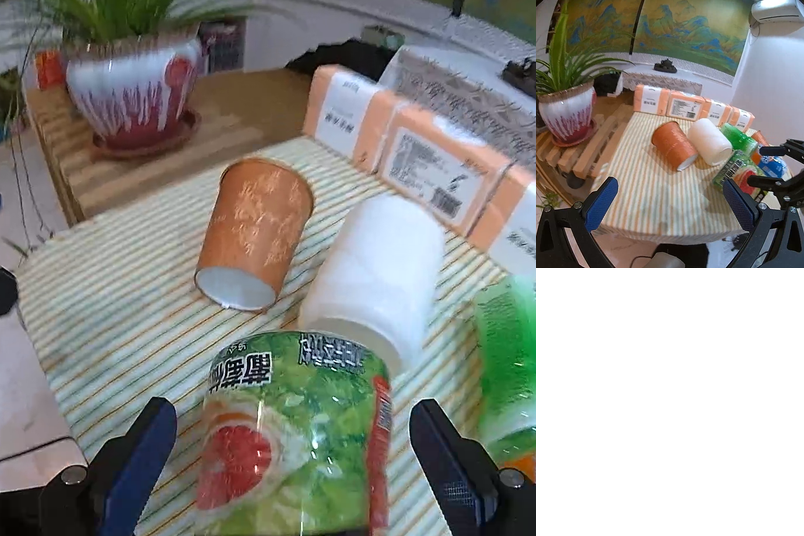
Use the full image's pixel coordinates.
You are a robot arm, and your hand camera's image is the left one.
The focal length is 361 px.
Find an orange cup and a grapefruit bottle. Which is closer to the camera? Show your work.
Orange cup: pixel (255, 234), depth ~ 20.7 cm
Grapefruit bottle: pixel (291, 456), depth ~ 10.6 cm
Comparison: 10.6 < 20.7
Closer to the camera: grapefruit bottle
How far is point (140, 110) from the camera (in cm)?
31.8
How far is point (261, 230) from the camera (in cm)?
20.9
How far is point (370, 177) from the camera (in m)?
0.357
